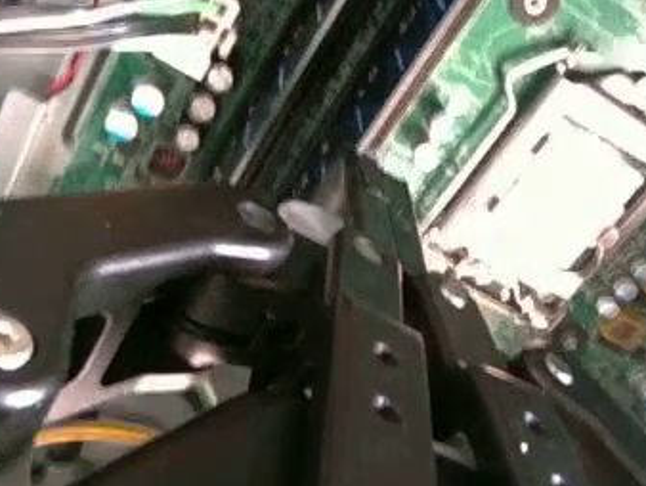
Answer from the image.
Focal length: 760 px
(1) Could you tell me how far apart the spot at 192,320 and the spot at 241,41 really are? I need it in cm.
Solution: 8.7 centimeters.
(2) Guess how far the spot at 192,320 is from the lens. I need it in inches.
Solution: 4.3 inches.
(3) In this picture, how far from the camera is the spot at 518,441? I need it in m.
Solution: 0.090 meters.
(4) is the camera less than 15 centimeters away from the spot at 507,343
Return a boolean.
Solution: False
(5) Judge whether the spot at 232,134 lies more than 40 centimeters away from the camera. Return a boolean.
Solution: False
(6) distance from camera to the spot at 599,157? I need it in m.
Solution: 0.197 meters.
